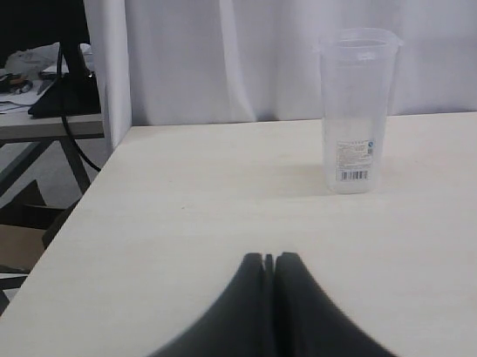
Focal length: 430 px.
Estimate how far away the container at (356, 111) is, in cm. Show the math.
Actual span ~ 18.3 cm
Opposite edges: (337, 192), (363, 29)
Span in pixels = sqrt((363 - 337)**2 + (192 - 29)**2) = 165 px
Depth = focal length * actual span / span in pixels = 430 * 18.3 / 165 = 47.7 cm
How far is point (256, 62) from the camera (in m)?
0.633
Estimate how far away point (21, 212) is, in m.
1.303
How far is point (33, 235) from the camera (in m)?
1.160
